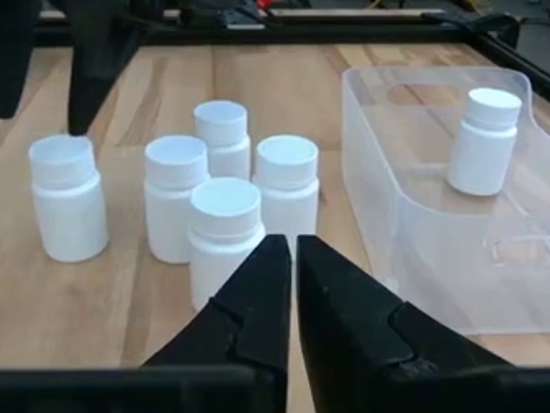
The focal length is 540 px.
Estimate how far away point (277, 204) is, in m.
0.30
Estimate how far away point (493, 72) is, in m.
0.39
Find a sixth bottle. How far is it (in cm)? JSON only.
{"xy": [485, 140], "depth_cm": 36.5}
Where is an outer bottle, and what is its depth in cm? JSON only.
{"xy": [67, 197], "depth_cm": 30.4}
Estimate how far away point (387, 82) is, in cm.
40.2
